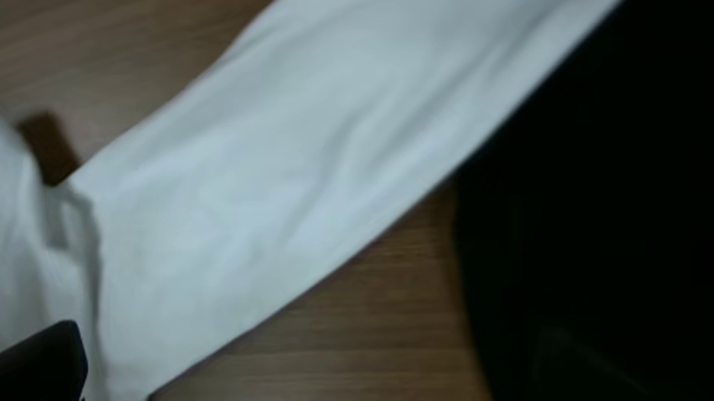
Q1. Lateral alignment with the black garment seen at (629, 319): which direction should the gripper move?
A1. right

Q2. Direction check: does moving the black garment seen at (629, 319) to the white garment seen at (375, 74) mean going left or right in the image?
A2. left

Q3. Within the camera frame, is the black garment seen at (629, 319) situated up or down from the white garment seen at (375, 74)?
A3. down

